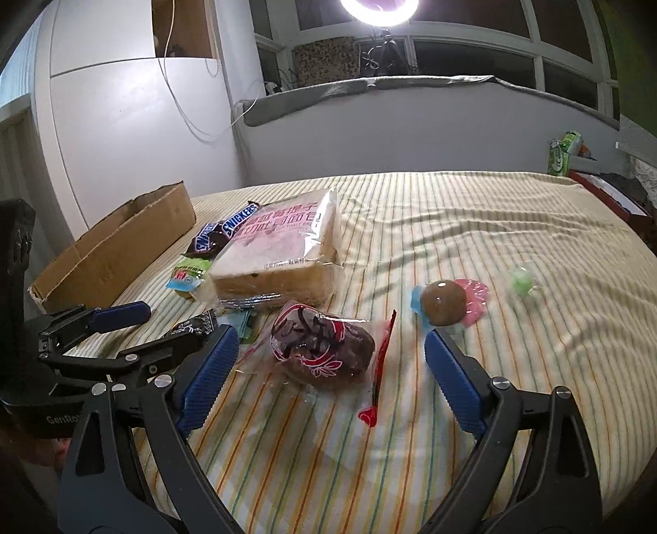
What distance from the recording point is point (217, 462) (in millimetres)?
78

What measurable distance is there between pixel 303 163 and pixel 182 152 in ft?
1.279

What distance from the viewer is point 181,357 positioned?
117 millimetres

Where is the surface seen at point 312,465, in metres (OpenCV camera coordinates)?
(-0.007, 0.083, 0.077)

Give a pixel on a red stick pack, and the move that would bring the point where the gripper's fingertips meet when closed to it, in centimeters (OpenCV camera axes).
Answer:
(379, 362), offset (2.3, 1.3, -1.4)

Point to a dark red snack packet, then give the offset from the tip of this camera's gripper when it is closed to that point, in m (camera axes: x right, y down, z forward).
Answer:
(320, 349), offset (-0.005, -0.002, -0.036)

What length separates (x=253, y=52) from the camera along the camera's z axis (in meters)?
0.754

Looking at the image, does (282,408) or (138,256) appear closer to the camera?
(282,408)

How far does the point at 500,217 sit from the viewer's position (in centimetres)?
20.8

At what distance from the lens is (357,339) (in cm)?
9.8

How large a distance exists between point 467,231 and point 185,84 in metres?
0.740

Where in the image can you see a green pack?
(565, 154)

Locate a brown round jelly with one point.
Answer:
(445, 302)

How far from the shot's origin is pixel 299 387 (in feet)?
0.362

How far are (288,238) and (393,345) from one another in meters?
0.092

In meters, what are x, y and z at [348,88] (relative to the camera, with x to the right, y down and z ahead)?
(0.055, -0.497, 0.614)

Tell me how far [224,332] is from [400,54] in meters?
1.542

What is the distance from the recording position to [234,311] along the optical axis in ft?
0.519

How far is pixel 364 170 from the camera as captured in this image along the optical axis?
0.759m

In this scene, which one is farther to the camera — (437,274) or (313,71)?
(313,71)

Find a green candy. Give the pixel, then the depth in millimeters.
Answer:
(522, 281), 129 millimeters

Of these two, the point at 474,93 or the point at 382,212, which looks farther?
the point at 474,93
